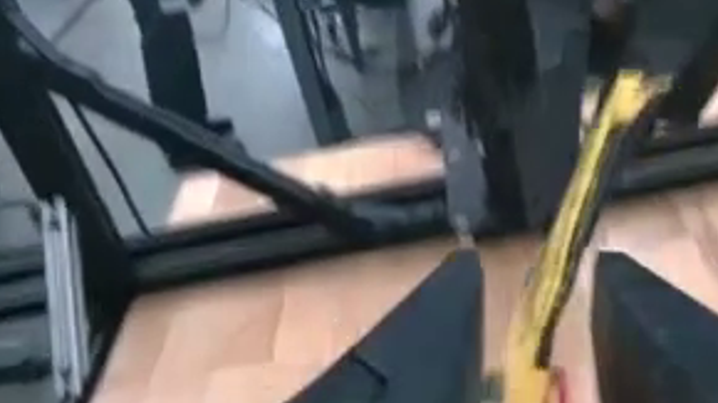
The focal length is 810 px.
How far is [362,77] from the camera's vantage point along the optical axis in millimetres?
2492

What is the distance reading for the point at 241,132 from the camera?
8.699 ft

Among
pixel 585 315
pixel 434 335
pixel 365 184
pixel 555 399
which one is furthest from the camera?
pixel 365 184

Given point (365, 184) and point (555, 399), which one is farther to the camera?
point (365, 184)

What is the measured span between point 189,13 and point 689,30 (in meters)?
1.996

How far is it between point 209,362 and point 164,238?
0.551ft

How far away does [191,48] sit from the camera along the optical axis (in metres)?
2.163

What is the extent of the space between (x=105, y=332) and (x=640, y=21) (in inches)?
23.45

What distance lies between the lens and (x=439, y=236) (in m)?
0.684

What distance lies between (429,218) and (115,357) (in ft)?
0.904

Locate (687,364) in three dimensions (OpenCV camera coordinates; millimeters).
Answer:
(31, 16, 74)

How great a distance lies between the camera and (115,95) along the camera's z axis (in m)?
0.637

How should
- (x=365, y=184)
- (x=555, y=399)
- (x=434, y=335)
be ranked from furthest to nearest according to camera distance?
1. (x=365, y=184)
2. (x=555, y=399)
3. (x=434, y=335)

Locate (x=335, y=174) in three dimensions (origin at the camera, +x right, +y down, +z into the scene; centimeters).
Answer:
(-2.1, -2.8, 81.6)

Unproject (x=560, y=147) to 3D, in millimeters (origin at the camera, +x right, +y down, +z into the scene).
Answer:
(47, -13, 180)

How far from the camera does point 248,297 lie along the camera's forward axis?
690 mm

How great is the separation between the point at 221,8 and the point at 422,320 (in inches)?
82.00

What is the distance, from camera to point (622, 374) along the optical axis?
88 mm

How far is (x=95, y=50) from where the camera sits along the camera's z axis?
11.817 ft

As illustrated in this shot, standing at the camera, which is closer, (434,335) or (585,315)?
(434,335)

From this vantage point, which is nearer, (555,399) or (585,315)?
(555,399)

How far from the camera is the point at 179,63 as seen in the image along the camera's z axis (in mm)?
2280

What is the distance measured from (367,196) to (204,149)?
159 millimetres
